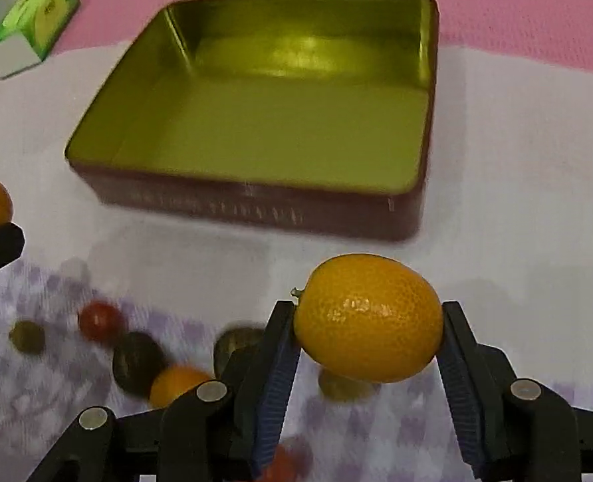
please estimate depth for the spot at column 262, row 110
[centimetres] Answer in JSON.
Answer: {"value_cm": 28.8}
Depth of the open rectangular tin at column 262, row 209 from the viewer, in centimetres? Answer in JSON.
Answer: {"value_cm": 22.5}
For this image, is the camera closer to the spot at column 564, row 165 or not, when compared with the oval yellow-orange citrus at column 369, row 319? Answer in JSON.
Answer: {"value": false}
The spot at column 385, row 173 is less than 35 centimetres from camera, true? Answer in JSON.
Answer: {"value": true}
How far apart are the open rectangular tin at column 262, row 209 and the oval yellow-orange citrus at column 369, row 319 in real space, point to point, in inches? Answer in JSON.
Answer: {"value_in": 5.2}
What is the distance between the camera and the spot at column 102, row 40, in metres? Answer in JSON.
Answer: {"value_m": 0.400}
